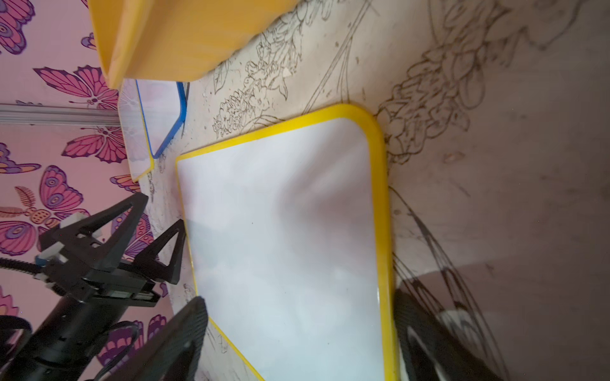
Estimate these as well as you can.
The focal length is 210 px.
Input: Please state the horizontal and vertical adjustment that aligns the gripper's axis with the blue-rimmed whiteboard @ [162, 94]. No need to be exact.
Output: It's 0.20 metres left and 0.06 metres up.
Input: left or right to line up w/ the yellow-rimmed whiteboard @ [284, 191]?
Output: Going by the photo, left.
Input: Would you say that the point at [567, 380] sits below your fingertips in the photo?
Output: Yes.
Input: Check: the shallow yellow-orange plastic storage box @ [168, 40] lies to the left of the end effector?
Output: Yes.
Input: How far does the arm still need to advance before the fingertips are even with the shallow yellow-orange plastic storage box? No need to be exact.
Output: 0.08 metres along the approach axis.
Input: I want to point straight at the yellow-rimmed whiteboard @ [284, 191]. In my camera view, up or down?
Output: Shift up.
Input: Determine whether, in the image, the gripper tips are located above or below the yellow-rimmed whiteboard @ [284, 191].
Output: In the image, the gripper tips are below the yellow-rimmed whiteboard @ [284, 191].
